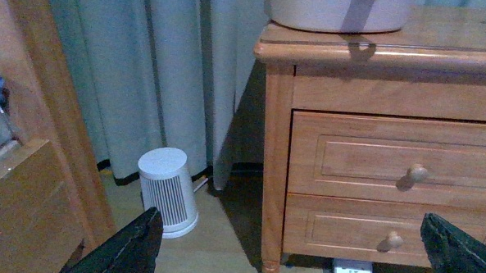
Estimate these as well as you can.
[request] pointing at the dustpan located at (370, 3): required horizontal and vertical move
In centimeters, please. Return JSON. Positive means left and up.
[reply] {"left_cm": -13, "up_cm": 3}
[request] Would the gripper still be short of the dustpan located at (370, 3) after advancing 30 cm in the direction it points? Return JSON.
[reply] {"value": true}
